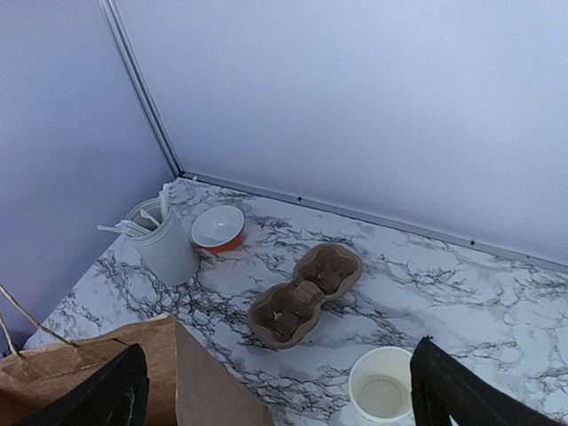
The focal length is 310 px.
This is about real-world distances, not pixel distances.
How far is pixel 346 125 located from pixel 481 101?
249 millimetres

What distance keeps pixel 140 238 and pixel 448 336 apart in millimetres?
547

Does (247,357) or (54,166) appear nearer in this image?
(247,357)

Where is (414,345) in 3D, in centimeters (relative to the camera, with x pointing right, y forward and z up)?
(21.9, 41.9, -21.4)

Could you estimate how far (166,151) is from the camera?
898 mm

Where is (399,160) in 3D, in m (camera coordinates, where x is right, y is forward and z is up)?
(0.227, 0.529, 0.092)

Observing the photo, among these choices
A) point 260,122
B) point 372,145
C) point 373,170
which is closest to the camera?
point 372,145

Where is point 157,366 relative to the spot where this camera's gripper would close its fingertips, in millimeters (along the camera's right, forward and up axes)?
(-104, 133, -82)

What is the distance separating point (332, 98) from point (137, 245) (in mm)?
442

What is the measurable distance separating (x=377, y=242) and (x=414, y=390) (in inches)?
20.47

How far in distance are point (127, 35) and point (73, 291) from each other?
2.252 feet

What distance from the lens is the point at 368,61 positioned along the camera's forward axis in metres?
0.434

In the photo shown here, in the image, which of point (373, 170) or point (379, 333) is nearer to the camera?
point (379, 333)

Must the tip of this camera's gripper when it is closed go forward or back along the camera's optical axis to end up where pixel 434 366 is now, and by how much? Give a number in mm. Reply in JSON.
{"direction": "back", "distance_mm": 17}

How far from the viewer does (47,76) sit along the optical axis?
1.757 feet

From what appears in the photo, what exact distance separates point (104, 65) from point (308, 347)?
0.810 meters

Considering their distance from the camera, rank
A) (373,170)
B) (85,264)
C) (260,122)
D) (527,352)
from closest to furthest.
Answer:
(527,352) < (373,170) < (260,122) < (85,264)

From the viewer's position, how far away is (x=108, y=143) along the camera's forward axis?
2.419 ft

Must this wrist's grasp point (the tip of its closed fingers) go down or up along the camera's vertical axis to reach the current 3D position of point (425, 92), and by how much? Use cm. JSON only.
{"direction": "up", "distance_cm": 23.6}

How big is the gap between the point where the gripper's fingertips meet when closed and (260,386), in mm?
401

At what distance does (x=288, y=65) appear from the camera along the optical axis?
0.515 meters

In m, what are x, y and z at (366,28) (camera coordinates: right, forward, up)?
(0.136, 0.397, 0.276)

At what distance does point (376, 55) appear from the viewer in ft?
1.376

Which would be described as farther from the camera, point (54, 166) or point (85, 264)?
point (85, 264)

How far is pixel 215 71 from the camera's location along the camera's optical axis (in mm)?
611

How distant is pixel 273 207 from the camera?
723 mm

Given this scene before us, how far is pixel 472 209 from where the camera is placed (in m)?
0.503
